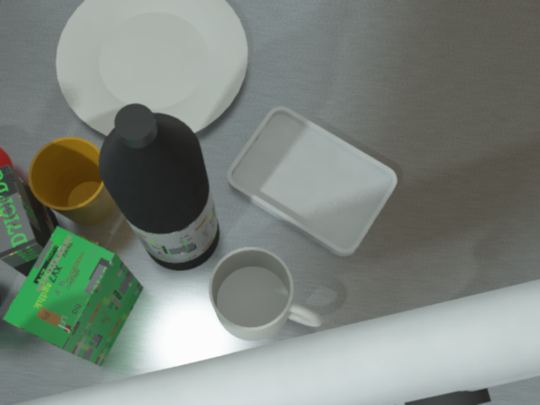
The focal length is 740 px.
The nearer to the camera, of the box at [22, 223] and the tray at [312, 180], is the box.
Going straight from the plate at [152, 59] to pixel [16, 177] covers 10.6 in.
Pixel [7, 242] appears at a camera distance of 26.7 in.
